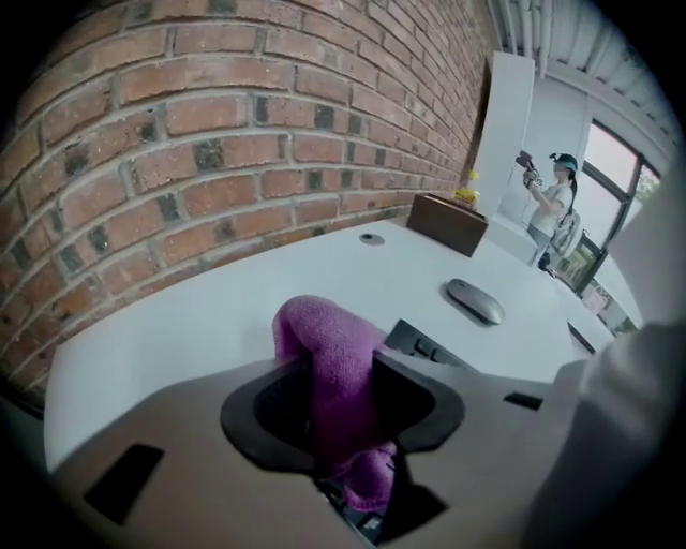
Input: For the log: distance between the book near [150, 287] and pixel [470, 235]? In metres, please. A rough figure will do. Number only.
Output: Can't see any book.
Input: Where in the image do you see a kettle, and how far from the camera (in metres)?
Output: Not in view.
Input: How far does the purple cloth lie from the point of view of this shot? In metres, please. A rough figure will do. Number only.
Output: 0.10
